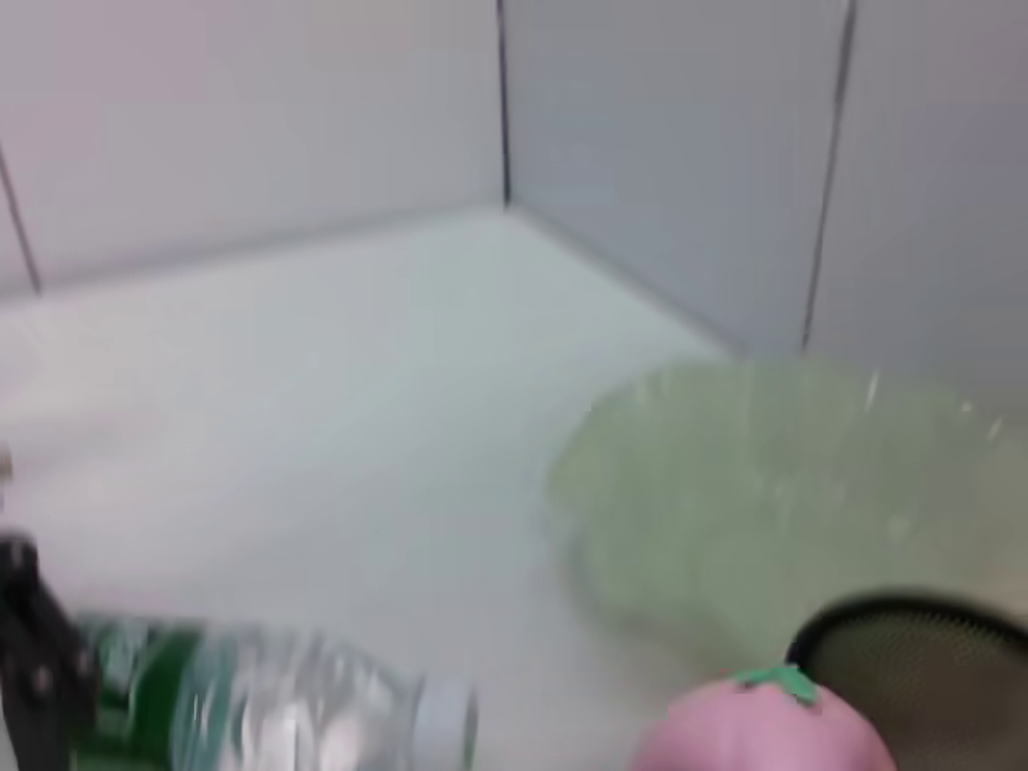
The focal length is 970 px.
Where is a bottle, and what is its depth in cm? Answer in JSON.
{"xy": [195, 697], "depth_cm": 32.7}
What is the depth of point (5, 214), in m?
0.73
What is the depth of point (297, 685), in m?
0.33
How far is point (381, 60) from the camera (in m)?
0.79
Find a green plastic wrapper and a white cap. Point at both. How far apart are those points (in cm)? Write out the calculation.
Green plastic wrapper: pixel (741, 497), depth ≈ 49.3 cm
White cap: pixel (447, 710), depth ≈ 33.3 cm
Gap across the image ≈ 14.7 cm
Depth gap = 49.3 - 33.3 = 16.0 cm
Straight-line distance = √(gap across the image² + depth gap²) = √(14.7² + 16.0²) = 21.7 cm
